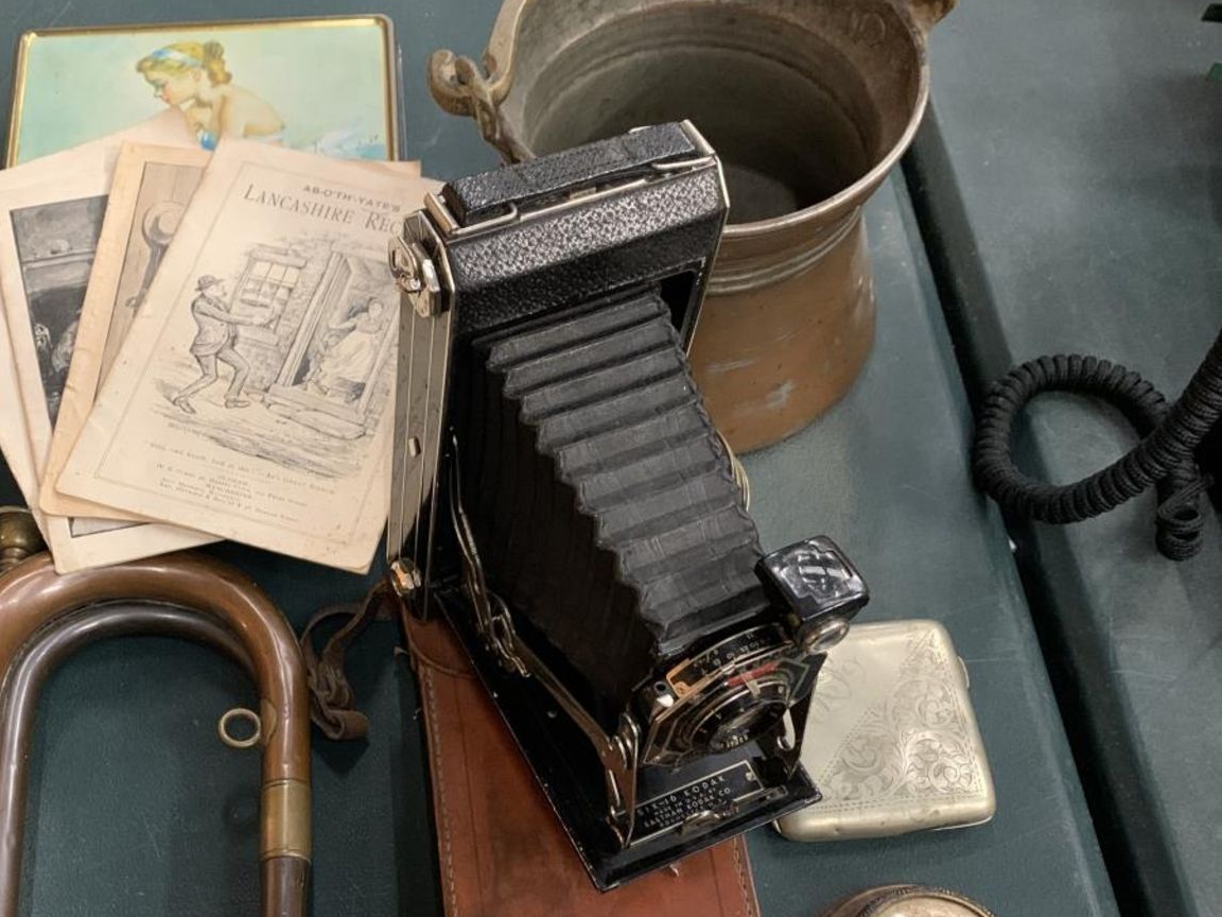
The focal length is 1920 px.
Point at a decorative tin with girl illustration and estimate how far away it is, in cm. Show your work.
Position in the image: (211, 84)
Edges: (16, 88), (395, 84)
Apparent size = sqrt((395 - 16)^2 + (88 - 84)^2) = 379 px
True size: about 16.3 cm
Depth = focal length * true size / apparent size = 1920 * 16.3 / 379 = 82.6 cm
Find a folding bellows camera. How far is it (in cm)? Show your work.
Position in the image: (603, 502)
Edges: (517, 166), (688, 850)
Apparent size = sqrt((688 - 517)^2 + (850 - 166)^2) = 705 px
True size: about 20.9 cm
Depth = focal length * true size / apparent size = 1920 * 20.9 / 705 = 56.9 cm
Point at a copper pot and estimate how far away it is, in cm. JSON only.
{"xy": [757, 97], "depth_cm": 73.2}
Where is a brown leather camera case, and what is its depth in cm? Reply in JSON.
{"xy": [554, 901], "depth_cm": 62.7}
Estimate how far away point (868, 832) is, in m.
0.673
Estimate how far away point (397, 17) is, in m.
0.862
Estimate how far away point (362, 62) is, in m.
0.828
